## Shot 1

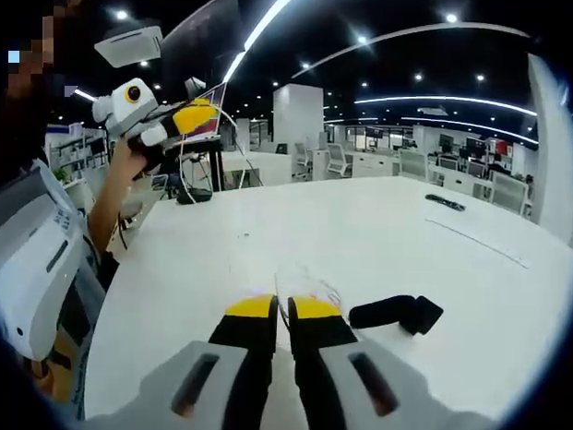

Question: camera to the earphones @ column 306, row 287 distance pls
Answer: around 7.5 inches

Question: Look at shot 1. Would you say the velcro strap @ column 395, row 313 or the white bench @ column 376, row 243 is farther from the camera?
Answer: the white bench

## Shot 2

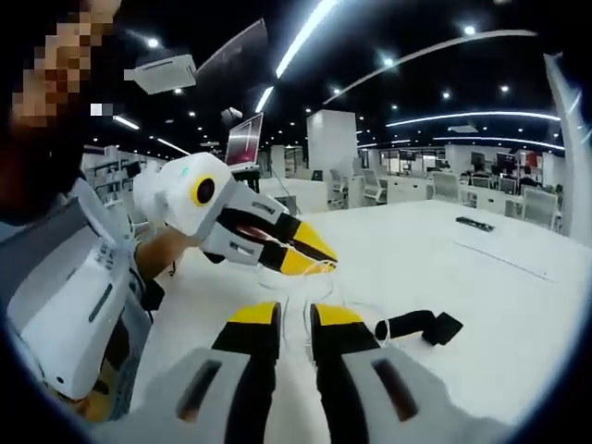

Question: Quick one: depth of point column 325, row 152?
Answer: around 179.9 inches

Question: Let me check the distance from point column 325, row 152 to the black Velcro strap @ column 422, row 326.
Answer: around 189.8 inches

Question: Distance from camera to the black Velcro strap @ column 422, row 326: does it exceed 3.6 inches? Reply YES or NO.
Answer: YES

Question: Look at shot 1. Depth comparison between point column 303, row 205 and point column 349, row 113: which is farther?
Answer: point column 349, row 113

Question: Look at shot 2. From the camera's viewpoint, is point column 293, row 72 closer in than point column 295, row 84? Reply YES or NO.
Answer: YES

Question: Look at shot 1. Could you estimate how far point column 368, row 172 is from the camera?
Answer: around 103.4 inches

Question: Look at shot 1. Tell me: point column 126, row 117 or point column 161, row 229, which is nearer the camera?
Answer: point column 126, row 117

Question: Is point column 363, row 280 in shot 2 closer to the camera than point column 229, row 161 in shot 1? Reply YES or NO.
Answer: YES

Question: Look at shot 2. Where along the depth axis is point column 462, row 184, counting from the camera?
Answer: around 64.0 inches

